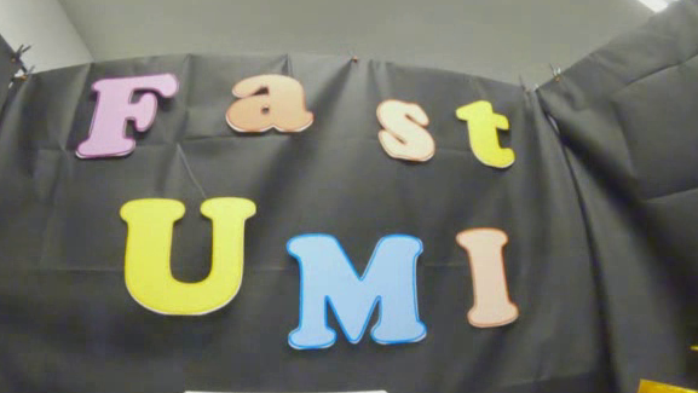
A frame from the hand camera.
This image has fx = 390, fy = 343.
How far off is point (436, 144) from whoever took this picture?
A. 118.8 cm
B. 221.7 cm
A.

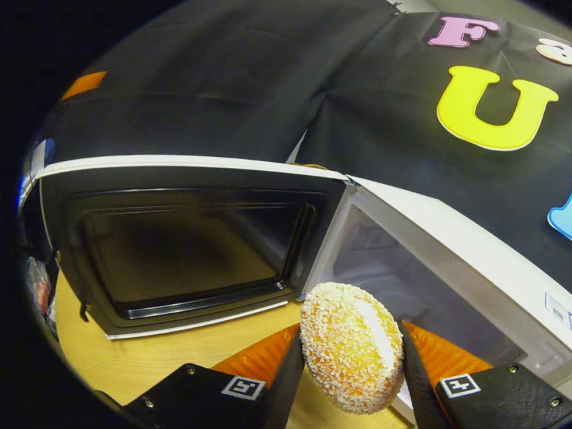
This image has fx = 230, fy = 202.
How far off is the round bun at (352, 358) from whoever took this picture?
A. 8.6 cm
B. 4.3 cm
A.

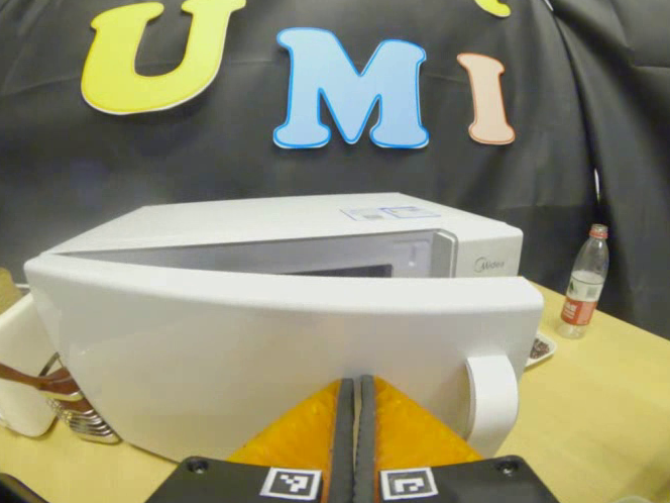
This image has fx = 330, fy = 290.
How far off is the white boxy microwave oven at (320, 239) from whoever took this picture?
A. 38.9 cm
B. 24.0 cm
B.

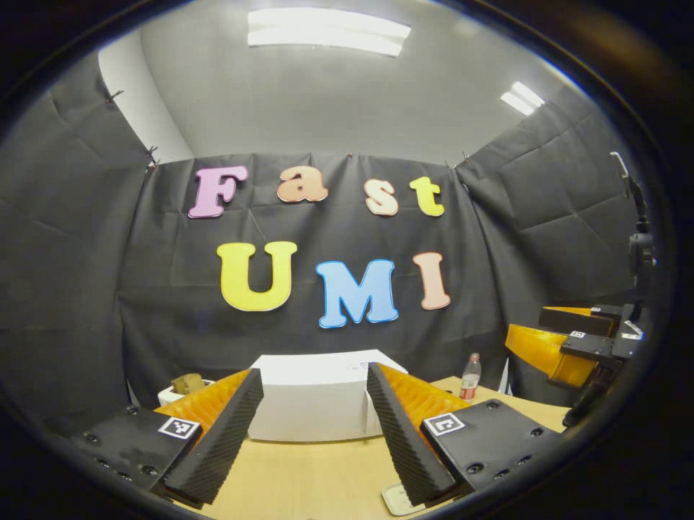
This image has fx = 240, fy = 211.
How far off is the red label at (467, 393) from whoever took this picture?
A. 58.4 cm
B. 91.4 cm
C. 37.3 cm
A.

